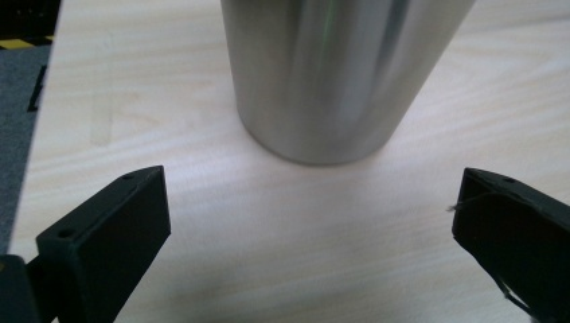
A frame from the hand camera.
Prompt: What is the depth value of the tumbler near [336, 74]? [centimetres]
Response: Depth: 9.5 cm.

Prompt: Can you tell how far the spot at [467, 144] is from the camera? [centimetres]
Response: Maybe 14.9 cm.

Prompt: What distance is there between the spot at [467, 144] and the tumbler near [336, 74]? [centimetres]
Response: Around 9.6 cm, point to point.

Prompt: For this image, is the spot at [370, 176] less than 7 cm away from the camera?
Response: No.

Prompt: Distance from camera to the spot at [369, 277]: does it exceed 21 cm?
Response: No.

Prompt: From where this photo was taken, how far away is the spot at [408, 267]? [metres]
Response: Roughly 0.118 m from the viewpoint.

